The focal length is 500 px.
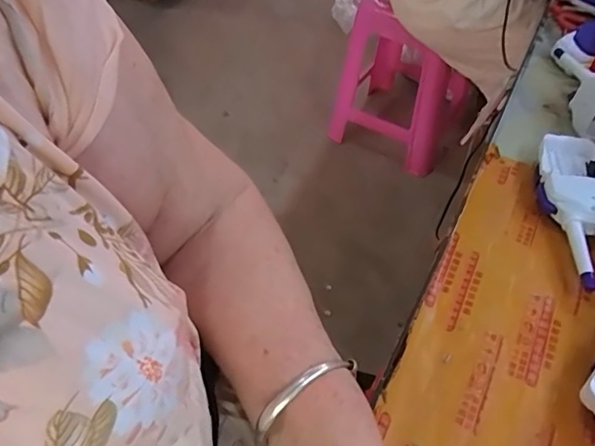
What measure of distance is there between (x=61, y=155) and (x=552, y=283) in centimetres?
36.0

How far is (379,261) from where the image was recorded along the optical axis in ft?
4.347

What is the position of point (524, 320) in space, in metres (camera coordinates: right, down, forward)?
(0.171, 0.073, 0.365)

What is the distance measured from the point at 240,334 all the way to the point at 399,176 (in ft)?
4.113

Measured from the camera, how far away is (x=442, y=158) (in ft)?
5.051

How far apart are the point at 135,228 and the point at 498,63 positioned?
1.040 meters

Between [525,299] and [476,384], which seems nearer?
[476,384]

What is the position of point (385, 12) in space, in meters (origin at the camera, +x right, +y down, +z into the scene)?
(0.222, -0.531, 1.240)

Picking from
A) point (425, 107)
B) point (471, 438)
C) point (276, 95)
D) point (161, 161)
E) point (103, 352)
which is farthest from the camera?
point (276, 95)

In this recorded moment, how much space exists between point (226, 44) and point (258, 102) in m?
0.265

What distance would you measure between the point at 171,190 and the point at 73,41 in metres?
0.105

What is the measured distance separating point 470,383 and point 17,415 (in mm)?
271

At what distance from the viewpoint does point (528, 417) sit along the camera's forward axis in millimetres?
316

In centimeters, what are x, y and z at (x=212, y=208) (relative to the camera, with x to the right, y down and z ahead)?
(-5.4, -1.0, 32.1)

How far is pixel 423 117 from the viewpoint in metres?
1.462

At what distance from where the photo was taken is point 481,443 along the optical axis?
1.005ft

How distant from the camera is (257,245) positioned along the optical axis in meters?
0.324

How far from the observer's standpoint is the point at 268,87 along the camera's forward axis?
5.802ft

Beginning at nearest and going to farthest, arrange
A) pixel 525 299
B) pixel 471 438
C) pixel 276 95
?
pixel 471 438 < pixel 525 299 < pixel 276 95

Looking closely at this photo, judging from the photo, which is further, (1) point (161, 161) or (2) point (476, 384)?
(2) point (476, 384)

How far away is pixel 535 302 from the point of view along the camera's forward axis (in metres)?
0.376

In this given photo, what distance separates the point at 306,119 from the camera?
65.74 inches

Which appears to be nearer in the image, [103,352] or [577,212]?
[103,352]
